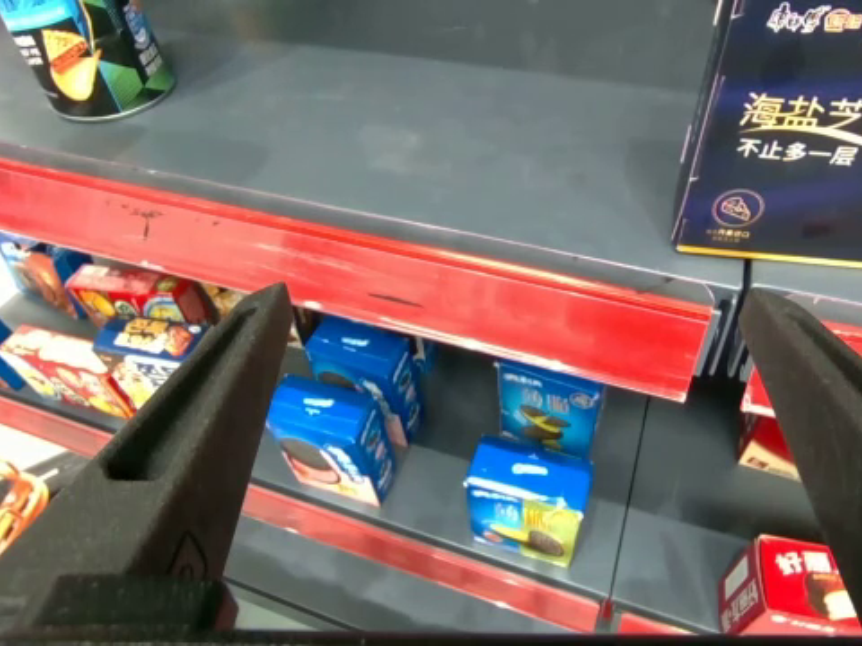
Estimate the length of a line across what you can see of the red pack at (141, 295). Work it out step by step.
Physical span ≈ 13.0 cm
Edge pixels: (72, 295), (200, 295)
Span in pixels = 200 - 72 = 128 px
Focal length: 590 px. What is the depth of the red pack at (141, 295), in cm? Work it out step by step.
Distance = focal length × physical span / span in pixels = 590 × 13.0 / 128 = 59.9 cm
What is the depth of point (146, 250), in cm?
29.7
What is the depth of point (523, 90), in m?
0.311
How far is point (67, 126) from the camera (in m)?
0.324
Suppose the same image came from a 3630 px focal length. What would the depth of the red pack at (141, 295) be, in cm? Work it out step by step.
Distance = focal length × physical span / span in pixels = 3630 × 13.0 / 128 = 368.7 cm
